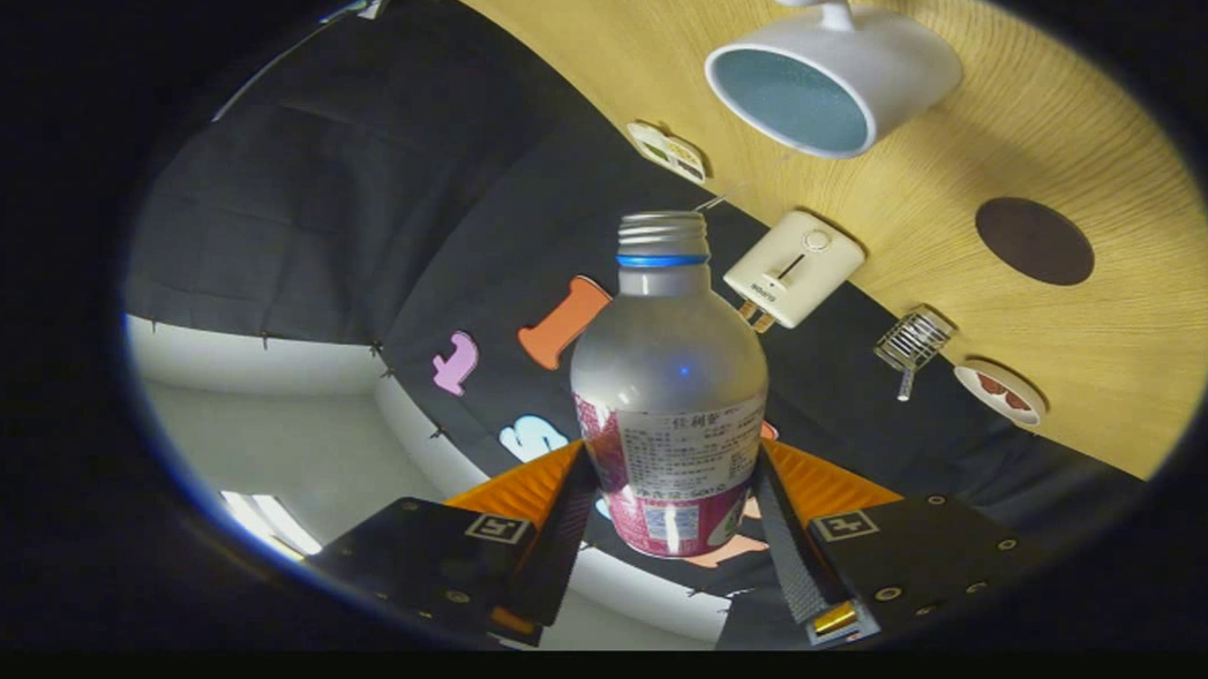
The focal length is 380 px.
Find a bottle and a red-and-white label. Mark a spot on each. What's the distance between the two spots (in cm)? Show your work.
Bottle: pixel (669, 375), depth ≈ 9.3 cm
Red-and-white label: pixel (675, 458), depth ≈ 9.8 cm
Offset in the image plane ≈ 2.9 cm
Depth offset = 9.8 - 9.3 = 0.5 cm
Total distance = √(offset in the image plane² + depth offset²) = √(2.9² + 0.5²) = 2.9 cm
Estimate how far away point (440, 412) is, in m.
0.91
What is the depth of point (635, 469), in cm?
10.3
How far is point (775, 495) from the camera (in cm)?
9.8
